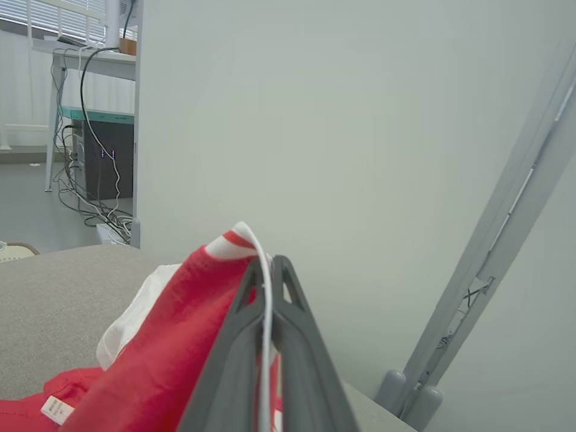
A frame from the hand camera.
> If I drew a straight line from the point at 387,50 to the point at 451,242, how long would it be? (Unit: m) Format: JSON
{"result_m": 0.356}
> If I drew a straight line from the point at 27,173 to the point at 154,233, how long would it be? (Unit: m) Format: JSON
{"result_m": 1.787}
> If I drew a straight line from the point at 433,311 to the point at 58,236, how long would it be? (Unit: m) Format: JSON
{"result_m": 1.578}
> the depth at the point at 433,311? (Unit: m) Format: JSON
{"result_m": 0.571}
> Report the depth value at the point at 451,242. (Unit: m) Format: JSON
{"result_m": 0.542}
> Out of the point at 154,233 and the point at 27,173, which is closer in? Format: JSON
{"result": "point at 154,233"}
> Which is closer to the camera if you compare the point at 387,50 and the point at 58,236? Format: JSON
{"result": "point at 387,50"}
